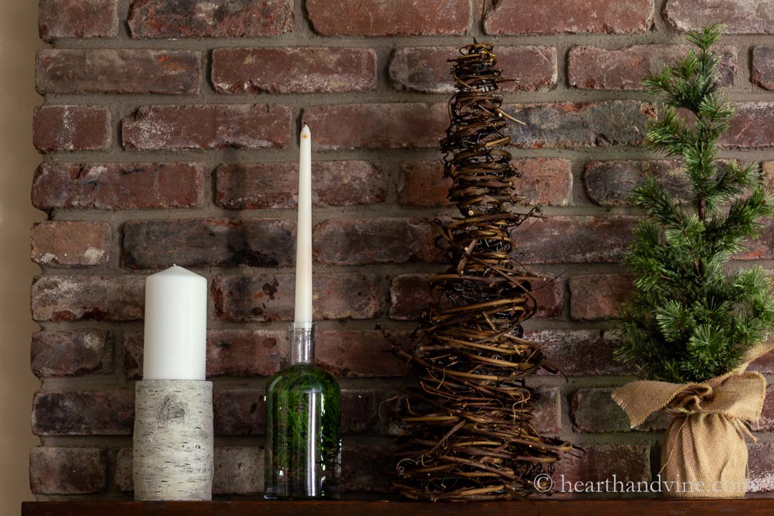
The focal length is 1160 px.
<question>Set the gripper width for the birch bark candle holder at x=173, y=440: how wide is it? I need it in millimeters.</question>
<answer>83 millimeters.</answer>
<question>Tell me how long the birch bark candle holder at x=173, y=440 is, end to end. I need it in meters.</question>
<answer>0.127 meters.</answer>
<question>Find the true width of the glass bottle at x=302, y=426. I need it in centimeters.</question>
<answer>7.8 centimeters.</answer>
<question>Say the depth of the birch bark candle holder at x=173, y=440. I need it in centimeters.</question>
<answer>124.1 centimeters.</answer>
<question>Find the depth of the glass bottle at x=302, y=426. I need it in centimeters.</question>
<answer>125.0 centimeters.</answer>
